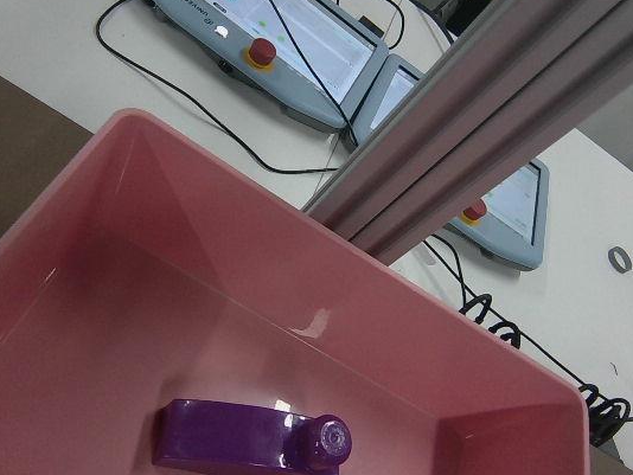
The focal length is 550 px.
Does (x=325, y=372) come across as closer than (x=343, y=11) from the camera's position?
Yes

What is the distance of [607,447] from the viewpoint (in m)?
0.596

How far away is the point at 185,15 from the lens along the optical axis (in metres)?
0.600

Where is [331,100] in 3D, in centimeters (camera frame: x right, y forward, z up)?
(1.8, 65.1, 16.3)

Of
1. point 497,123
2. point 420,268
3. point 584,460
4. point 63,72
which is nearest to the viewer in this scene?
point 497,123

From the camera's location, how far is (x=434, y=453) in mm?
389

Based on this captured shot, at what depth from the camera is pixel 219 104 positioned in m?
0.608

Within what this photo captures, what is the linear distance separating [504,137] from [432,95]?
1.62 inches

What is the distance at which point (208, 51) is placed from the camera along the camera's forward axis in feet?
2.091

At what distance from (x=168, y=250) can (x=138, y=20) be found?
1.235ft

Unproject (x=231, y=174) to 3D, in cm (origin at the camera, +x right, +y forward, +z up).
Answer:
(-4.5, 28.9, 3.3)

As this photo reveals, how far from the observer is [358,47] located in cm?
74.0

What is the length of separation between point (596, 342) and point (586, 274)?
113 mm

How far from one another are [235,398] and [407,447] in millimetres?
128

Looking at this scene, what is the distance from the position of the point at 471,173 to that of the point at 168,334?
19.9 cm

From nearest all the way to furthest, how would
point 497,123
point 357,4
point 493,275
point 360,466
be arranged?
point 497,123 → point 360,466 → point 493,275 → point 357,4

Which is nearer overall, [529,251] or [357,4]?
[529,251]

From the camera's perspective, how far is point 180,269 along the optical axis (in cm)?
35.8

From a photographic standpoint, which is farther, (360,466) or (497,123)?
(360,466)

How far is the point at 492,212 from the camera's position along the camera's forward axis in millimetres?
707

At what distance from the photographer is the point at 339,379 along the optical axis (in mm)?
380

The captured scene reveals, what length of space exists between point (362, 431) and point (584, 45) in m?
0.266

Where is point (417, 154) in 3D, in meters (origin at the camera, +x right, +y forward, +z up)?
(0.051, 0.279, 0.042)
